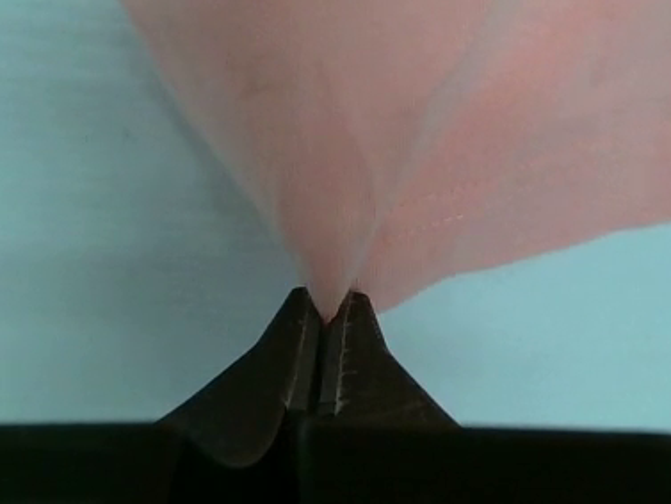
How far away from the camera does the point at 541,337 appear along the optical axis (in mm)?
194

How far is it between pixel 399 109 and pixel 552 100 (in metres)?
0.04

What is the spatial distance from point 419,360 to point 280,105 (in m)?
0.08

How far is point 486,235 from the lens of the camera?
174 mm

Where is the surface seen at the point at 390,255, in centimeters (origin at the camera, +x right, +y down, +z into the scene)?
(1.4, 0.1, 17.3)

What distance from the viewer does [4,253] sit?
15.8 centimetres

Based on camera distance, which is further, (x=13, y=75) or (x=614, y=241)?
(x=614, y=241)

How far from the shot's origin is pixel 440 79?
0.493ft

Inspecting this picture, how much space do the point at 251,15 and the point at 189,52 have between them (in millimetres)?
15

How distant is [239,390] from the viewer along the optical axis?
0.09 metres

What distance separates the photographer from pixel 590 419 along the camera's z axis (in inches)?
8.45

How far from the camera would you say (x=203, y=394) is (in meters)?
0.09

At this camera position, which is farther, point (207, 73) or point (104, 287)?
point (104, 287)

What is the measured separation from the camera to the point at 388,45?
14.5 centimetres

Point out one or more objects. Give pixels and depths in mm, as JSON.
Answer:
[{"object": "cloth", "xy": [513, 27], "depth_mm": 146}]

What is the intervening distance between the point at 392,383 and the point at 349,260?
0.08 meters

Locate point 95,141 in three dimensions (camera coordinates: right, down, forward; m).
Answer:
(-0.050, -0.023, 0.147)

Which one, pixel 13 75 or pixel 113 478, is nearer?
pixel 113 478
